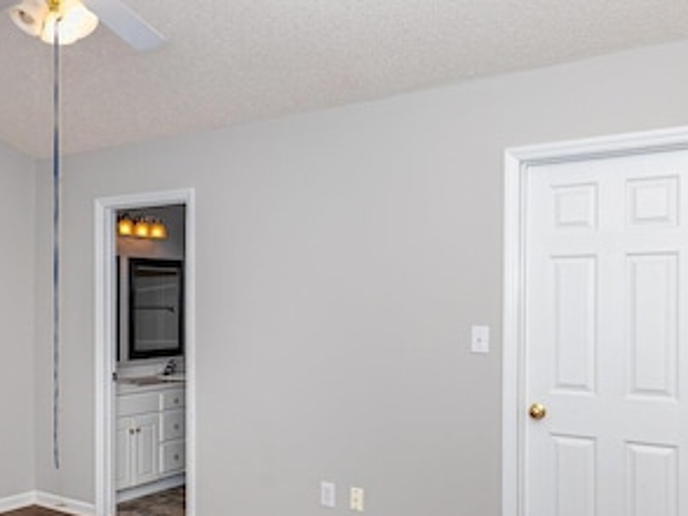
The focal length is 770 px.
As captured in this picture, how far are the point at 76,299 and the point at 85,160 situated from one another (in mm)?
891

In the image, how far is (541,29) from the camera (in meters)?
3.18

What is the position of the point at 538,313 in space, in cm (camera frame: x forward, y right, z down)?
(347, 82, 25)

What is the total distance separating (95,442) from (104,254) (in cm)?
121

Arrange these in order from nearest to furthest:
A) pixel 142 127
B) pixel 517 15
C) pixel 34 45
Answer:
pixel 517 15, pixel 34 45, pixel 142 127

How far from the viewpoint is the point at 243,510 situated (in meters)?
4.08

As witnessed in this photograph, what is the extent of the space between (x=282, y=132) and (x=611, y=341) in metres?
1.88

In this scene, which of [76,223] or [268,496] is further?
[76,223]

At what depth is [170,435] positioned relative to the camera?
17.6 feet

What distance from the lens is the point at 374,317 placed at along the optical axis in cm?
375

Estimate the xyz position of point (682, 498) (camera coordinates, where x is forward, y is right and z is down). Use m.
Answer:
(3.14, 1.29, 0.94)

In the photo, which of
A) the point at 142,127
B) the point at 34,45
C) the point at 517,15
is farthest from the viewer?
the point at 142,127

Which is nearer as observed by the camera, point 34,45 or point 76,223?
point 34,45

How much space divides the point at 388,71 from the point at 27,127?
2.33 m

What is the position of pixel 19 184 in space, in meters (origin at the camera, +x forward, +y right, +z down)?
(4.94, -2.15, -0.49)

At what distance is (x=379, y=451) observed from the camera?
3.69 m

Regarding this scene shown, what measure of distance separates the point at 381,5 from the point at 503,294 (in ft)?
4.22

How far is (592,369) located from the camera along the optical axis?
335cm

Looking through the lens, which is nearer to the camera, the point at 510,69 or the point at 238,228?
the point at 510,69

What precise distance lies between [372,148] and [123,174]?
66.5 inches

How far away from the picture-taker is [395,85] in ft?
12.1

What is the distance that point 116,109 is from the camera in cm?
422

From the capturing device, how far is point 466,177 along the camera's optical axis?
358cm
